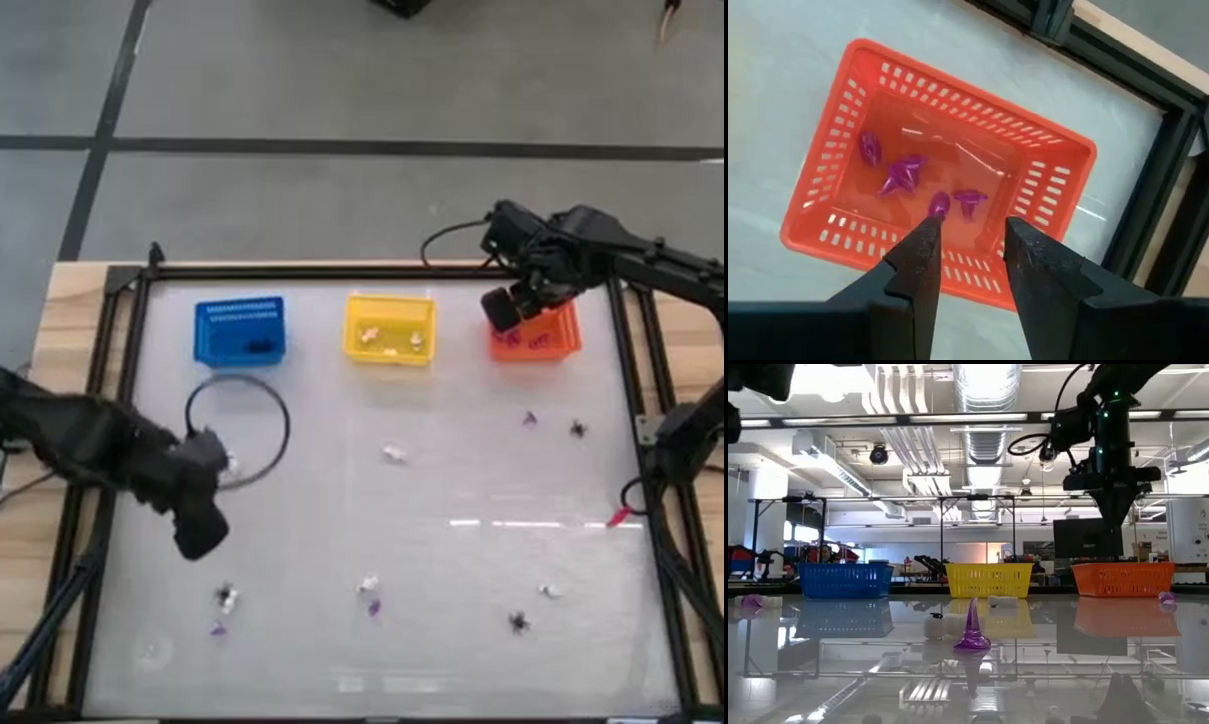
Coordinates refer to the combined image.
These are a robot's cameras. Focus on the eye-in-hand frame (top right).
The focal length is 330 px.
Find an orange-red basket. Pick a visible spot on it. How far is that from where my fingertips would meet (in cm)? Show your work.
Where the fingertips would meet: at (981, 235), depth ≈ 10.9 cm
Orange-red basket: at (1052, 172), depth ≈ 22.0 cm
Forward = object depth - fingertip depth = 22.0 - 10.9 = 11.1 cm
Right of the fingertips ≈ 5.8 cm
Down from the fingertips ≈ -2.3 cm
Straight-line distance = √(forward² + right² + down²) = √(11.1² + 5.8² + (-2.3)²) = 12.7 cm
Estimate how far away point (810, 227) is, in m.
0.183
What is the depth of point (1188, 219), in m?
0.280
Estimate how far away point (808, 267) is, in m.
0.225
